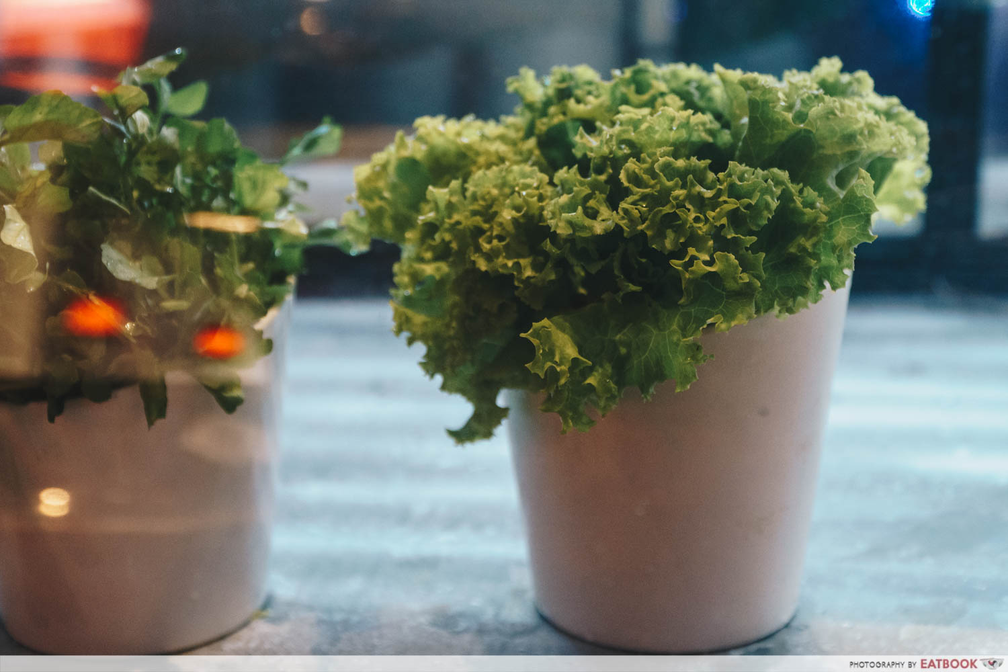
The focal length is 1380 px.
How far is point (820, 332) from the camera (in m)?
0.55
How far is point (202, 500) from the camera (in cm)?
57.0
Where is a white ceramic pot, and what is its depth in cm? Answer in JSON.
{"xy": [685, 494], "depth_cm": 54.6}
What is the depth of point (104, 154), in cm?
54.5
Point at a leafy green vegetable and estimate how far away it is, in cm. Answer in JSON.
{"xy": [629, 224], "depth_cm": 50.4}
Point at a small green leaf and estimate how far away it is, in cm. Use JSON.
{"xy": [129, 268], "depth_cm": 53.3}
